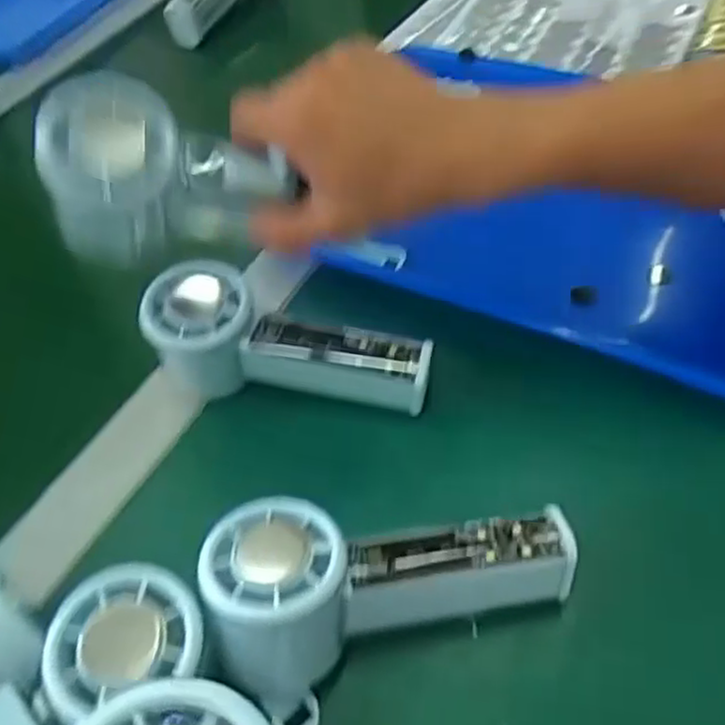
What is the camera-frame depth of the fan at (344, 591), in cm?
29.4
